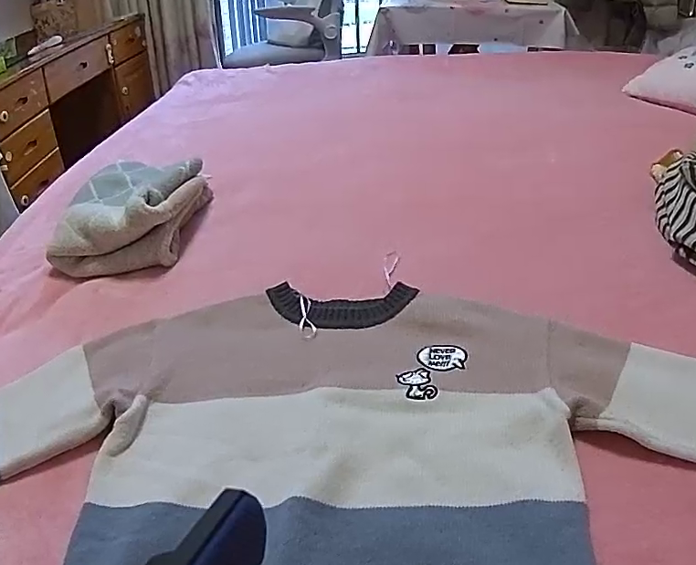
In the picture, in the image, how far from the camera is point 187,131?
1226 mm

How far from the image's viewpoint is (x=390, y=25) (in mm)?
1839

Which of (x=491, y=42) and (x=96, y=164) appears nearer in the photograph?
(x=96, y=164)

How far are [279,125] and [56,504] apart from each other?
0.910m

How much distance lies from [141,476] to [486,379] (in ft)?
1.124

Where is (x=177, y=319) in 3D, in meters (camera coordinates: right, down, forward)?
(-0.206, 0.040, 0.648)

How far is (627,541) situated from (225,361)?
42.7 cm

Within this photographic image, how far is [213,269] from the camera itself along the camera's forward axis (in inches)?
29.54

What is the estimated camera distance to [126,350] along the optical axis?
0.613 metres

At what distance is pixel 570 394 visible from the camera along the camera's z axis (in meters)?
0.476

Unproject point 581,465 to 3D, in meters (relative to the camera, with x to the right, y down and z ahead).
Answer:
(0.192, 0.154, 0.421)

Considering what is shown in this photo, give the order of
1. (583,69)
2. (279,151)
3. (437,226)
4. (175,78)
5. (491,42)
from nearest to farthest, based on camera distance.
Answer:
(437,226) → (279,151) → (583,69) → (491,42) → (175,78)

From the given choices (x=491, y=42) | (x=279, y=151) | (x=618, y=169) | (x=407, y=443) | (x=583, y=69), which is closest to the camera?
(x=407, y=443)

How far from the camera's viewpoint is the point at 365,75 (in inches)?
57.96

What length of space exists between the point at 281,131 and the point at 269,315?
24.48 inches

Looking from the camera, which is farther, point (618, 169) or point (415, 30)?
point (415, 30)

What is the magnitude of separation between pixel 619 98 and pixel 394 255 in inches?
34.44

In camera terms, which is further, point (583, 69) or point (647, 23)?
point (647, 23)

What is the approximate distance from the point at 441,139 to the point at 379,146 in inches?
4.69

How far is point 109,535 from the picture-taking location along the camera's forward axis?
41.5 centimetres

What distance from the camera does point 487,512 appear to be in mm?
394

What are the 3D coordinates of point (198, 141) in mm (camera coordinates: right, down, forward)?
(-333, -300, 1158)

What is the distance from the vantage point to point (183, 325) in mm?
641
